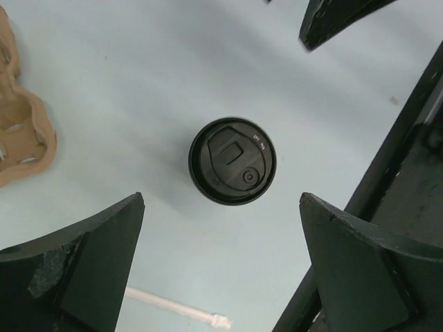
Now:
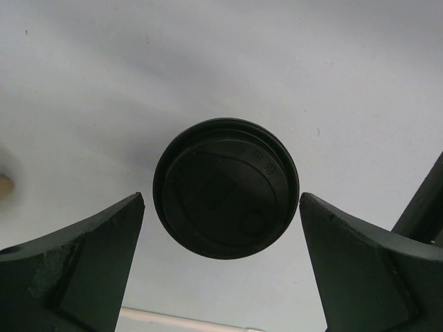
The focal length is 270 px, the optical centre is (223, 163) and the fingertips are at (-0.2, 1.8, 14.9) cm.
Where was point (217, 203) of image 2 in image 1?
[231, 160]
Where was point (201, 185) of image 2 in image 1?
[224, 147]
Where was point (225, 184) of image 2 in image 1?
[237, 149]
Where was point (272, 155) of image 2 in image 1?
[265, 139]
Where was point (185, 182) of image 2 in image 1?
[215, 143]
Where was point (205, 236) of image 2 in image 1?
[220, 180]
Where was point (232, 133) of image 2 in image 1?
[245, 122]
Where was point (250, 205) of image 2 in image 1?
[250, 165]
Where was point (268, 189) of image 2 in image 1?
[261, 158]
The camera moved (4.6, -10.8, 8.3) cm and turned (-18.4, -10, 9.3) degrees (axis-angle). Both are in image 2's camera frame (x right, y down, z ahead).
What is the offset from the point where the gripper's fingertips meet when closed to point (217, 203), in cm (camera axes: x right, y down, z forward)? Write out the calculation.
Match in image 1: (231, 160)
Lens distortion: small
Without the rotation = (231, 160) rotated by (18.4, 10, -9.3) degrees = (273, 63)
Parallax in y = 63 − 203 = -140 px
Pixels from centre = 63 − 163 = -100 px
Depth = (focal length × move down − pixels from centre × move ahead) ÷ parallax = (270 × (-10.8) − (-100) × 8.3) ÷ (-140) = (-2916 − (-830)) ÷ (-140) = -2086 ÷ (-140) = 14.9 cm
Right of the camera = (x − centre x) × depth ÷ focal length = (217 − 223) × 14.9 ÷ 270 = -0.3 cm
Down from the camera = (y − centre y) × depth ÷ focal length = (203 − 163) × 14.9 ÷ 270 = 2.2 cm
From the fingertips = (right, down, depth) − fingertips = (-0.3, 2.2, 14.9) − (-0.2, 1.8, 14.9) = (-0.1, 0.4, 0.0) cm
Would the fingertips close on that exact spot? yes
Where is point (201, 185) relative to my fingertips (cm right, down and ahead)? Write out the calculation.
Match in image 1: (224, 147)
Lens distortion: small
Without the rotation = (224, 147) rotated by (18.4, 10, -9.3) degrees = (263, 50)
Parallax in y = 50 − 185 = -135 px
Pixels from centre = 50 − 163 = -113 px
Depth = (focal length × move down − pixels from centre × move ahead) ÷ parallax = (270 × (-10.8) − (-113) × 8.3) ÷ (-135) = (-2916 − (-937.9)) ÷ (-135) = -1978.1 ÷ (-135) = 14.7 cm
Right of the camera = (x − centre x) × depth ÷ focal length = (201 − 223) × 14.7 ÷ 270 = -1.2 cm
Down from the camera = (y − centre y) × depth ÷ focal length = (185 − 163) × 14.7 ÷ 270 = 1.2 cm
From the fingertips = (right, down, depth) − fingertips = (-1.2, 1.2, 14.7) − (-0.2, 1.8, 14.9) = (-1.0, -0.6, -0.2) cm
Would the fingertips close on that exact spot? yes
